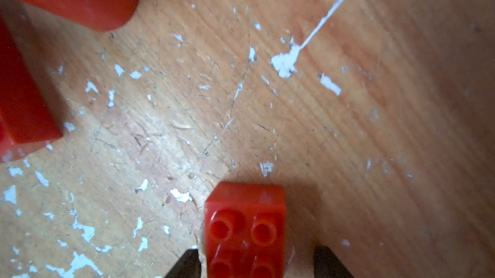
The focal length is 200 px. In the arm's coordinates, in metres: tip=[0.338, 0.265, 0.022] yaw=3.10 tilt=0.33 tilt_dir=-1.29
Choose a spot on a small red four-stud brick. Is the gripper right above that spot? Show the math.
Small red four-stud brick: at (245, 236)
Spot straight below the gripper: (259, 248)
Gap right in the picture ≈ -0.004 m
Gap up in the picture ≈ 0.020 m
Picture right, in the arm's axes = (cos(yaw), sin(yaw)) = (cos(3.10), sin(3.10)) = (-0.999, 0.042)
Picture up, in the arm's axes = (-sin(yaw), cos(yaw)) = (-0.042, -0.999)
Move = gap right × picture right + gap up × picture up = -0.004 × (-0.999, 0.042) + 0.020 × (-0.042, -0.999) = (0.003, -0.020) m
Goal = tip + move = (0.338, 0.265) + (0.003, -0.020) = (0.341, 0.245) m
Distance to move = √(0.003² + (-0.020)²) = 0.02022 m
Lined up (within 0.02 m)? 0.02022 ≥ 0.02, so no
